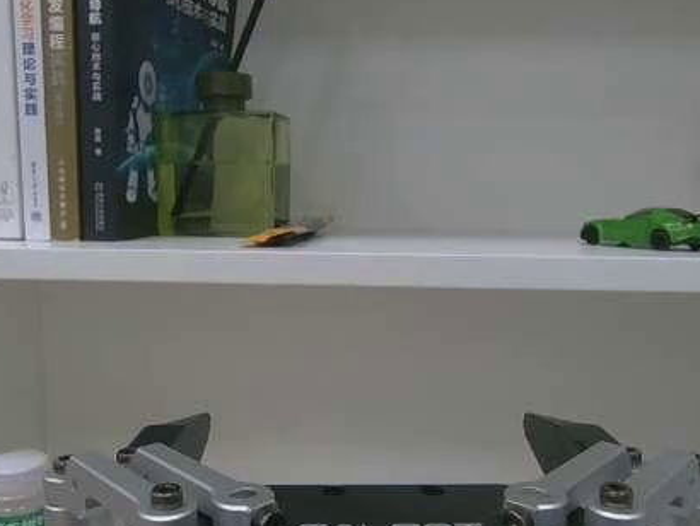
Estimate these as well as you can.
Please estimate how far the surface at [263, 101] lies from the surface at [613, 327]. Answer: 0.367 meters
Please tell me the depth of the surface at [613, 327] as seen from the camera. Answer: 0.594 meters
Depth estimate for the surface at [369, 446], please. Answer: 0.621 meters
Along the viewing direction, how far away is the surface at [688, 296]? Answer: 0.586 meters
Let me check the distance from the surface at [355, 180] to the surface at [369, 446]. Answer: 0.245 meters
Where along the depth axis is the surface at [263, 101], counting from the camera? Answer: 0.595 meters
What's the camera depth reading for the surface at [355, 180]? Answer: 0.595 meters
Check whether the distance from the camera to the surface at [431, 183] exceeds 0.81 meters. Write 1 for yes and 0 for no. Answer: 0
